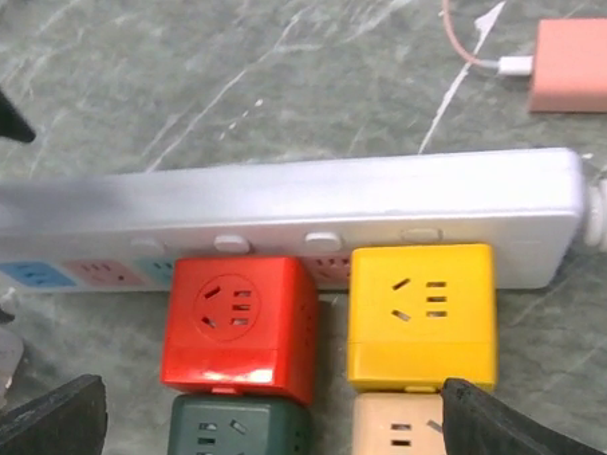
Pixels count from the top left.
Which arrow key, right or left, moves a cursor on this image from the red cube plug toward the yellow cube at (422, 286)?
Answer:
Right.
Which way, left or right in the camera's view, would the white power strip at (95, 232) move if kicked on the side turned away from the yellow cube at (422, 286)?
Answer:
Right.
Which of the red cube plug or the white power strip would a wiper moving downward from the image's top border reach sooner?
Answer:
The white power strip.
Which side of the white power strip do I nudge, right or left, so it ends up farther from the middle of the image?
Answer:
Right.
